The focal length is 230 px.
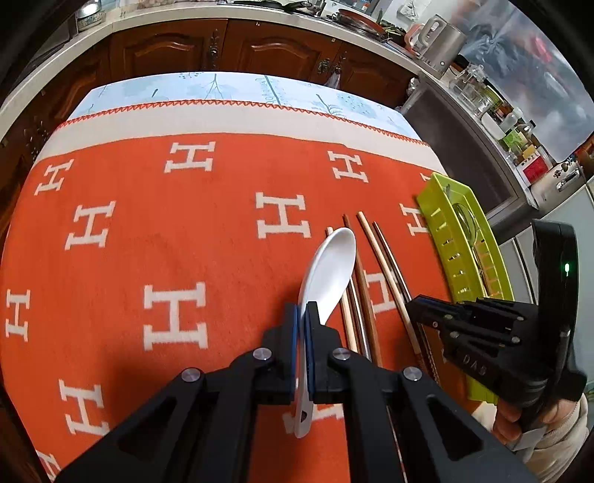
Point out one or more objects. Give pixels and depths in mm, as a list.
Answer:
- white spoon [326,274]: 139 mm
- chopsticks [361,294]: 187 mm

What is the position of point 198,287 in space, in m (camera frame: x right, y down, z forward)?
(-0.068, 0.024, 0.149)

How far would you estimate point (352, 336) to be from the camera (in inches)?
6.50

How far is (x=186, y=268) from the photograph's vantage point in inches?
5.98

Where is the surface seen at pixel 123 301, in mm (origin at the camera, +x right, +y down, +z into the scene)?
(-122, 35, 125)

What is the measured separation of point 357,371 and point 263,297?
0.10m

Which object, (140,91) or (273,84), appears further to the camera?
(273,84)

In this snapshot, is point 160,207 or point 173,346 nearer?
point 173,346

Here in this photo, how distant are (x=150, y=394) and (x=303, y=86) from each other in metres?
0.47

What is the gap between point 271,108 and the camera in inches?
10.29

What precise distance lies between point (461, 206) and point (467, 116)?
1.816 feet

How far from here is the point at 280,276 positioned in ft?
0.57

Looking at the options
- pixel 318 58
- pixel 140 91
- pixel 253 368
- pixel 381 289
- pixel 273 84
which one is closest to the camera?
pixel 253 368

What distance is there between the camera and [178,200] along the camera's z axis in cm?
17.0

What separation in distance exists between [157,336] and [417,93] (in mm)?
1055

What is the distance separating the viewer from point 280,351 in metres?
0.08

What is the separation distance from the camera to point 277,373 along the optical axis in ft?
0.24

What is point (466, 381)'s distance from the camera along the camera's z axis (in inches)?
7.27
